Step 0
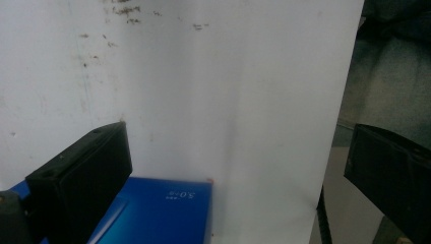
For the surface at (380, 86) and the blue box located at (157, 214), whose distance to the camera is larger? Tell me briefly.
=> Looks like the surface at (380, 86).
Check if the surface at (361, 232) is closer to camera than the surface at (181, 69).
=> No.
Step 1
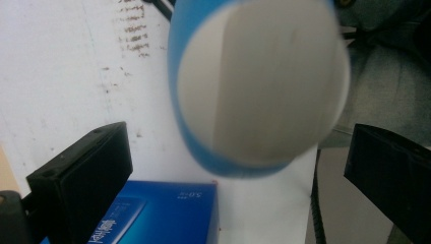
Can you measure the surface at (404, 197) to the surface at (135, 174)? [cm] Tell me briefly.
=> About 34.4 cm apart.
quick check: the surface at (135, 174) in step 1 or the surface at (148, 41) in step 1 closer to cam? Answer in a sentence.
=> That's the surface at (148, 41) in step 1.
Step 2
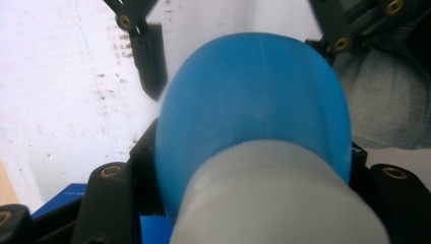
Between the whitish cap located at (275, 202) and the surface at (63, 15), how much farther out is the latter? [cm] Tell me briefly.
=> Approximately 22.7 cm.
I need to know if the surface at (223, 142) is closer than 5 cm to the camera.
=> No.
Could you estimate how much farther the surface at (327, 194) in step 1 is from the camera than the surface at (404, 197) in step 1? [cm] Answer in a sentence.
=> The gap is 95.2 cm.
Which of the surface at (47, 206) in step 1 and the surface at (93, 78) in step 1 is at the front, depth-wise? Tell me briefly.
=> Should be the surface at (47, 206) in step 1.
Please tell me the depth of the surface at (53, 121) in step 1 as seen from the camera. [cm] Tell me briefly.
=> Estimated at 33.7 cm.
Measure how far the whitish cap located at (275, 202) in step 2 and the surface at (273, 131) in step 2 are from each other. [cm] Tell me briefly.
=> Close to 2.9 cm.
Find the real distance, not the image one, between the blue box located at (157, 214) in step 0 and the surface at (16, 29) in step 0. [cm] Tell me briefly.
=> approx 25.7 cm
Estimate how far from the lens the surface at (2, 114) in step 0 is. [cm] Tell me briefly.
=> Approximately 28.1 cm.
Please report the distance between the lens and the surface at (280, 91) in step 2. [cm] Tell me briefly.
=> Close to 7.7 cm.
